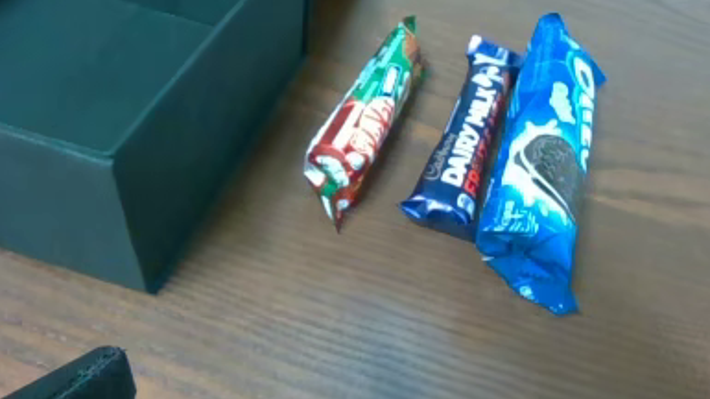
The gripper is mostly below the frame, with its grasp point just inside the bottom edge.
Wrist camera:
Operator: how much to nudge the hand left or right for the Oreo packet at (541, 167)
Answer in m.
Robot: 0.056m right
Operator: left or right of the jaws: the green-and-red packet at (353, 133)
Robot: left
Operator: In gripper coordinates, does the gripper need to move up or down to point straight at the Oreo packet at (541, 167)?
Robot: down
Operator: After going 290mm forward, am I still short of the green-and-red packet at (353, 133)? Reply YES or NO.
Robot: NO
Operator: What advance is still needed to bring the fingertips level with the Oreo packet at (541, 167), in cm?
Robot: 17.6cm
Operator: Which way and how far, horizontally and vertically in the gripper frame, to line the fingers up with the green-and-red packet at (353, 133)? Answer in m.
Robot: 0.031m left, 0.030m down
